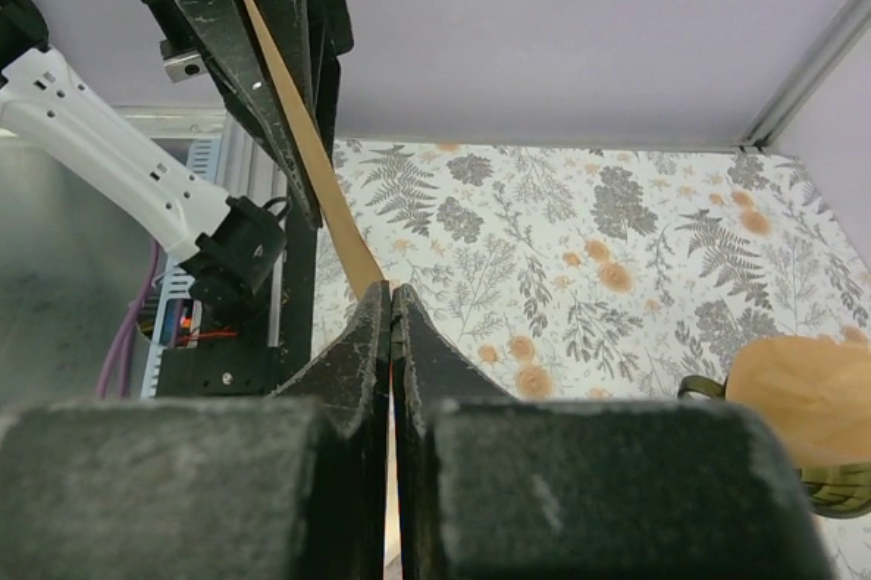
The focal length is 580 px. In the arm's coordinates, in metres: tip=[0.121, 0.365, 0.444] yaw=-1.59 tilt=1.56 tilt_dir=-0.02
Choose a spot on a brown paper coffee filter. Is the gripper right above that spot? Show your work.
Brown paper coffee filter: pixel (807, 385)
Spot straight below the gripper: (341, 568)
Gap right in the image: about 0.310 m
Gap up in the image: about 0.079 m
Image right, in the arm's axes = (cos(yaw), sin(yaw)) = (cos(-1.59), sin(-1.59)) = (-0.019, -1.000)
Image up, in the arm's axes = (-sin(yaw), cos(yaw)) = (1.000, -0.019)
Move = gap right * image right + gap up * image up = 0.310 * (-0.019, -1.000) + 0.079 * (1.000, -0.019) = (0.073, -0.312) m
Goal = tip + move = (0.121, 0.365) + (0.073, -0.312) = (0.194, 0.053) m
Length of the move = sqrt(0.073^2 + (-0.312)^2) = 0.320 m
Lined up (within 0.02 m)? 0.320 >= 0.02, so no
